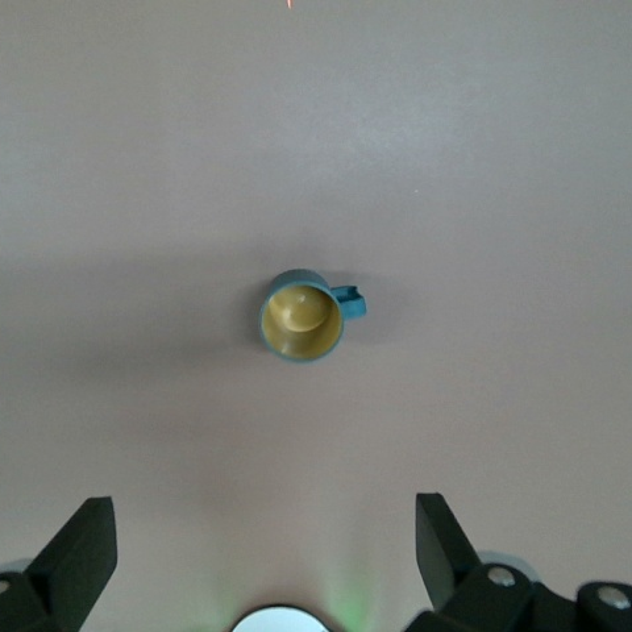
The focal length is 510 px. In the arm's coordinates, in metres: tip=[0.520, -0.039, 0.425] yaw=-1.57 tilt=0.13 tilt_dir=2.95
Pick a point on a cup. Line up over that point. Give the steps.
Cup: pixel (303, 315)
Going straight down, the gripper lands at: (294, 287)
Gap right in the image ≈ 0.008 m
Gap up in the image ≈ -0.040 m
Image right, in the arm's axes = (cos(yaw), sin(yaw)) = (cos(-1.57), sin(-1.57)) = (0.001, -1.000)
Image up, in the arm's axes = (-sin(yaw), cos(yaw)) = (1.000, 0.001)
Move = gap right · image right + gap up · image up = 0.008 · (0.001, -1.000) + (-0.040) · (1.000, 0.001) = (-0.040, -0.008) m
Target = tip + move = (0.520, -0.039) + (-0.040, -0.008) = (0.480, -0.047) m
Length of the move = √((-0.040)² + (-0.008)²) = 0.041 m
Lined up to begin with (within 0.02 m)? 0.041 ≥ 0.02, so no
